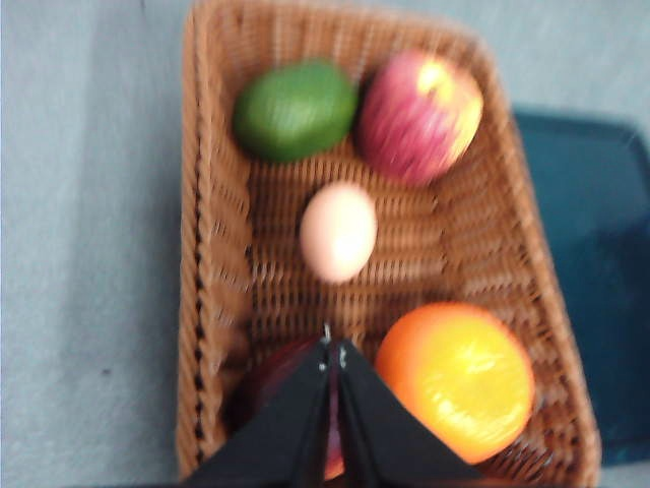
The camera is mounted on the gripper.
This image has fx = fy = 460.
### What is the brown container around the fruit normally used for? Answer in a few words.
Holding or carrying things

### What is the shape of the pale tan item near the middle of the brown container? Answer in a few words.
Oval, like an egg

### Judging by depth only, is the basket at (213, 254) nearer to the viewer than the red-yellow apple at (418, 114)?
yep

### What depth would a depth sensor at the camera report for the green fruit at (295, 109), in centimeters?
25 cm

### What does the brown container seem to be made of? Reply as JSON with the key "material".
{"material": "woven wicker"}

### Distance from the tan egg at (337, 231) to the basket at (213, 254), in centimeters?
7 cm

